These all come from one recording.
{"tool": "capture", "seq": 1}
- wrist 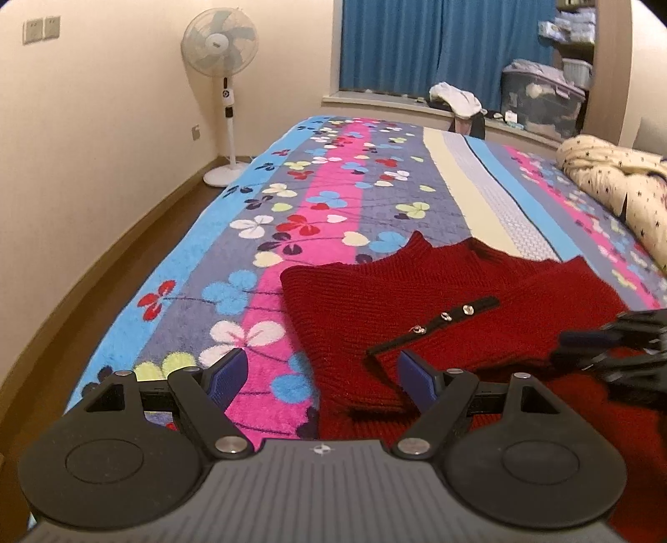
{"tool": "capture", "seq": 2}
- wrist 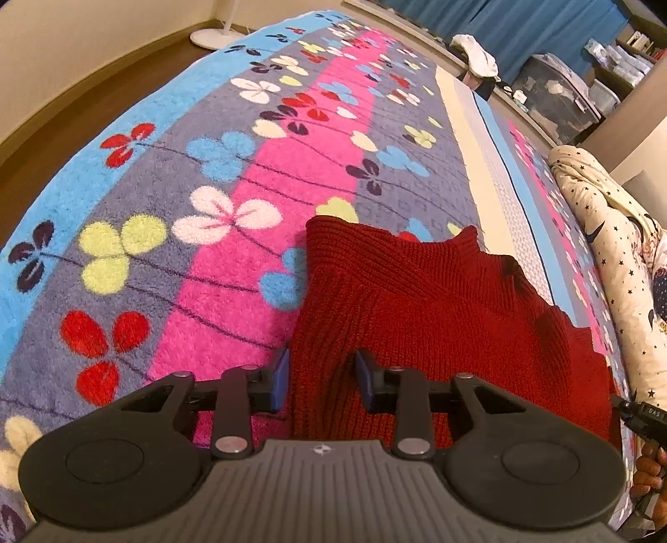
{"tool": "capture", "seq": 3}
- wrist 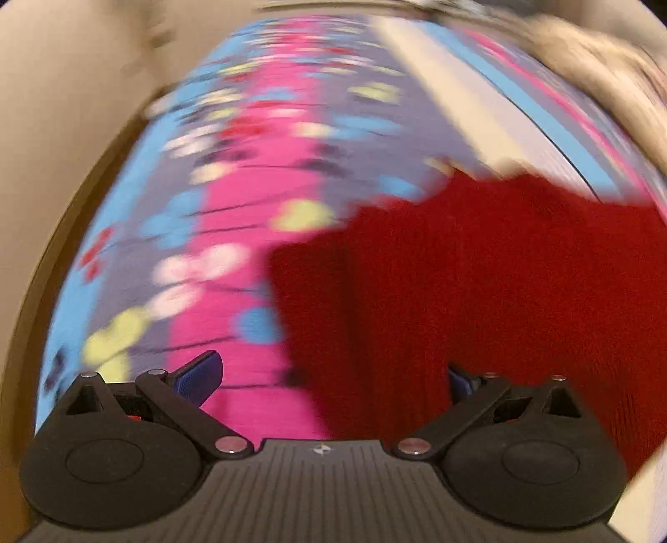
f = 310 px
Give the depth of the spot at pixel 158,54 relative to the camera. Looks like 129.7 centimeters.
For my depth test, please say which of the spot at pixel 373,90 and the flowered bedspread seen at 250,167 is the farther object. That's the spot at pixel 373,90.
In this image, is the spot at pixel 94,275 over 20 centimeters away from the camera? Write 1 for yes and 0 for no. 1
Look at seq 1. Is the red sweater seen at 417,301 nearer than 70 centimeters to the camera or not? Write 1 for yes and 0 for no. 1
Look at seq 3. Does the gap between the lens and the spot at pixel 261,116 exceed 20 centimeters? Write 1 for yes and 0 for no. 1
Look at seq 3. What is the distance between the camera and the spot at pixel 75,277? The camera is 25.0 centimeters from the spot at pixel 75,277.
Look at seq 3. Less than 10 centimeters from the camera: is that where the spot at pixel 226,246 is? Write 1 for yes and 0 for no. 0
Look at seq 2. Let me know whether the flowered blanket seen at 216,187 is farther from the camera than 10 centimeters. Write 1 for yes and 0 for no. 1
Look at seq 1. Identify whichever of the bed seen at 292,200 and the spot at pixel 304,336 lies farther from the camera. The bed seen at 292,200, it's more distant.
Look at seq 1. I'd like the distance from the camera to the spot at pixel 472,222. That's 54.7 centimeters.
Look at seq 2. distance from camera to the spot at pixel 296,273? I'd estimate 23.6 centimeters.
